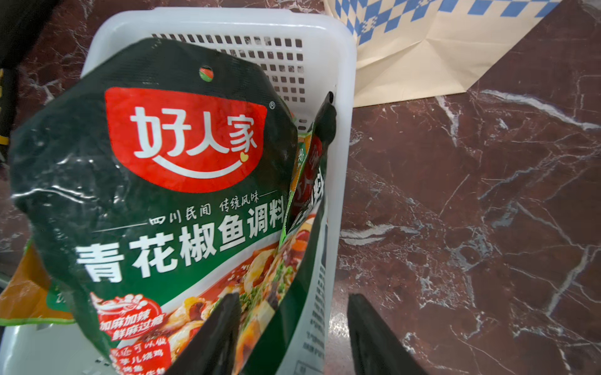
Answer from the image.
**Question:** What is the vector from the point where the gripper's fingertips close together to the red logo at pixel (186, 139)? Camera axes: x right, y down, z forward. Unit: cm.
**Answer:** (-7.1, -7.8, 4.1)

